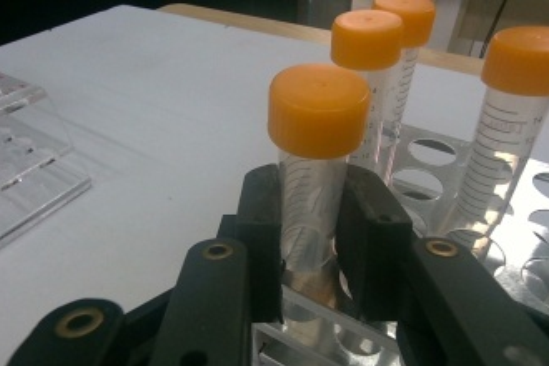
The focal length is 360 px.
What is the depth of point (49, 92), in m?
0.347
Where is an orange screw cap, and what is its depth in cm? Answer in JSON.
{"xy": [366, 29], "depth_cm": 10.0}
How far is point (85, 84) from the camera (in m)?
0.358
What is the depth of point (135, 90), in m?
0.348
